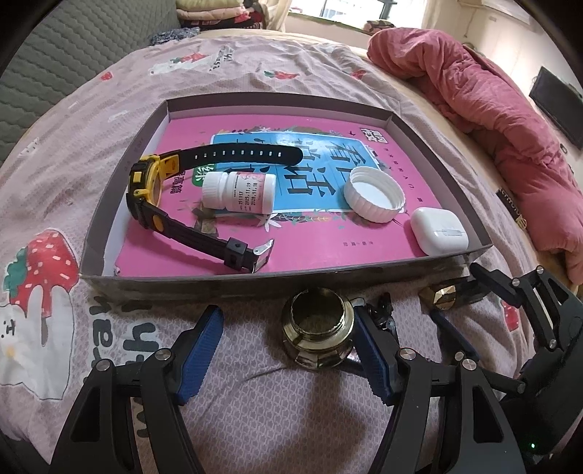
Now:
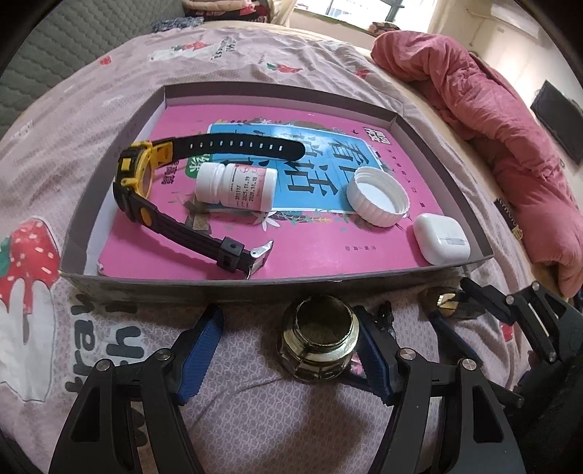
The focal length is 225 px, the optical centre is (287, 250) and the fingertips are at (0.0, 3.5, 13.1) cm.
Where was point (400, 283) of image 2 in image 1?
[399, 275]
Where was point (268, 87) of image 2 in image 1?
[266, 96]
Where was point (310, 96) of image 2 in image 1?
[307, 101]
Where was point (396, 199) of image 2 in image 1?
[392, 196]
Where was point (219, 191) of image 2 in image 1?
[223, 198]
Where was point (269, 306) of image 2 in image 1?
[272, 301]
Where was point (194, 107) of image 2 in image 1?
[196, 119]
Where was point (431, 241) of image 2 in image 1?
[428, 234]
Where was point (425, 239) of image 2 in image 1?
[422, 232]
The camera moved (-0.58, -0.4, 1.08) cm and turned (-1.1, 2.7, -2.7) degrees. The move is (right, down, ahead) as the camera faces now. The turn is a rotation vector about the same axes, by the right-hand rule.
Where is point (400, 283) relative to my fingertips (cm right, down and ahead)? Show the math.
Match in image 1: (399, 275)
Lens distortion: too large to triangulate
Depth by eye: about 12.6 cm
Right of the camera: about 7.0 cm
Down from the camera: about 2.1 cm
Offset = (right, down, depth) - fingertips = (7.0, 2.1, 12.6) - (0.0, 3.5, 13.1) = (7.0, -1.4, -0.5) cm
Would closing now pinch that exact spot? no
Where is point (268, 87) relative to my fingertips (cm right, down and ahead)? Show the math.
Match in image 1: (266, 96)
Lens distortion: too large to triangulate
Depth by eye: about 20.6 cm
Right of the camera: about -2.2 cm
Down from the camera: about -18.4 cm
Offset = (right, down, depth) - fingertips = (-2.2, -18.4, 20.6) - (0.0, 3.5, 13.1) = (-2.2, -21.9, 7.5) cm
Would closing now pinch that exact spot? no
